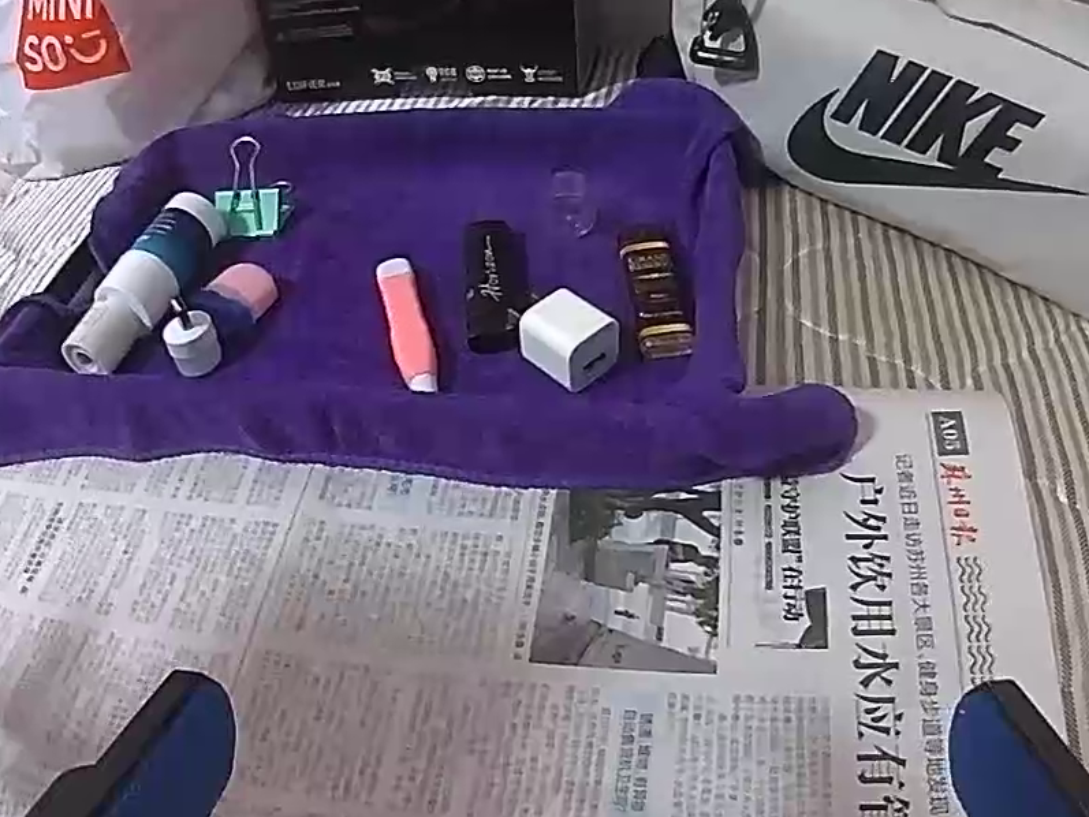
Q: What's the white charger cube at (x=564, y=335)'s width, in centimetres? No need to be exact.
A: 4 centimetres
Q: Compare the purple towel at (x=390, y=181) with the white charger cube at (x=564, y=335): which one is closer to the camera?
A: The white charger cube
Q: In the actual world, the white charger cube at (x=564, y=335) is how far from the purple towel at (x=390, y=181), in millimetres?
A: 186 millimetres
